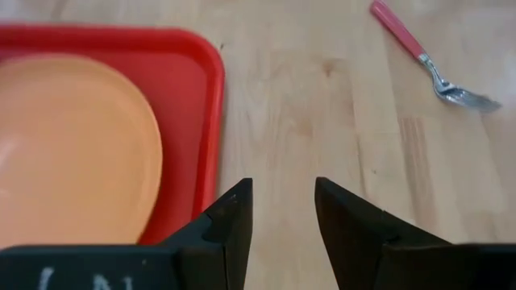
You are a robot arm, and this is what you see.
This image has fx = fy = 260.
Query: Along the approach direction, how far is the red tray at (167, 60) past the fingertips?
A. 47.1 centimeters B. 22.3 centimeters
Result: B
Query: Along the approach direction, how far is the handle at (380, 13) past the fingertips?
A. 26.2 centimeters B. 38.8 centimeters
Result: A
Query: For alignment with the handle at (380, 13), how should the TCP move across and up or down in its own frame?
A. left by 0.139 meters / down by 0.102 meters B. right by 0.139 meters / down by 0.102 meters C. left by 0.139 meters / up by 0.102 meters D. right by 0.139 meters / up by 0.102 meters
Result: D
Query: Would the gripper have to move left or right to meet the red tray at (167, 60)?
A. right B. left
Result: B
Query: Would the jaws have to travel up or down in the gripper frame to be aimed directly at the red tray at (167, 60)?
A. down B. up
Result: B
